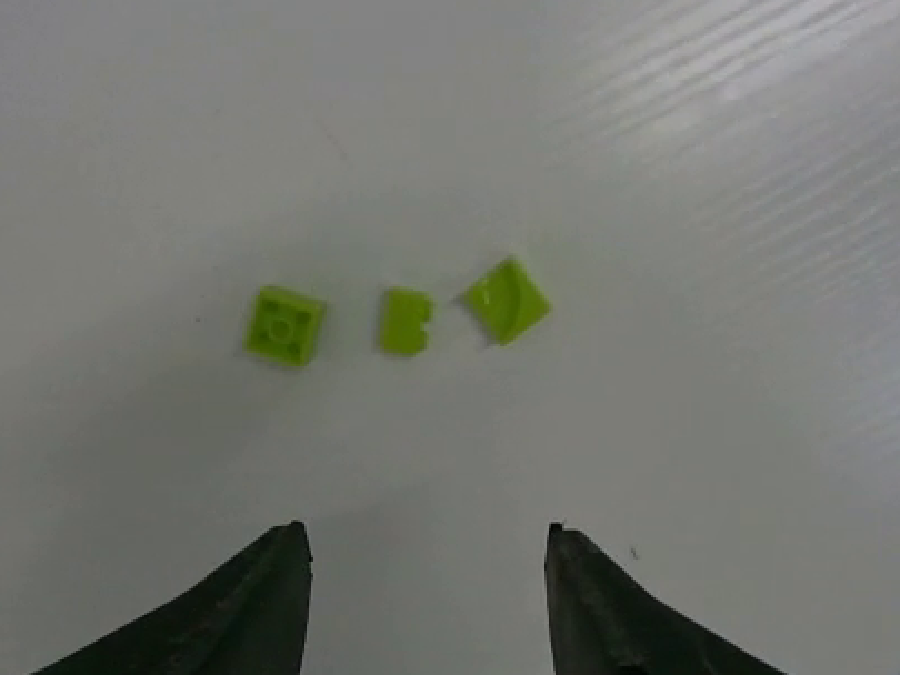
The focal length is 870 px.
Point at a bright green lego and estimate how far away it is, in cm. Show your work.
Location: (285, 325)
Edges: (276, 360), (293, 293)
Apparent size = √((293 - 276)² + (360 - 293)²) = 69 px
True size ≈ 1.8 cm
Distance = focal length × true size / apparent size = 870 × 1.8 / 69 = 22.7 cm
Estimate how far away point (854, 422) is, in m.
0.227
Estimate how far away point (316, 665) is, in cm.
25.6
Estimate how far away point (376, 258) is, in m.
0.221
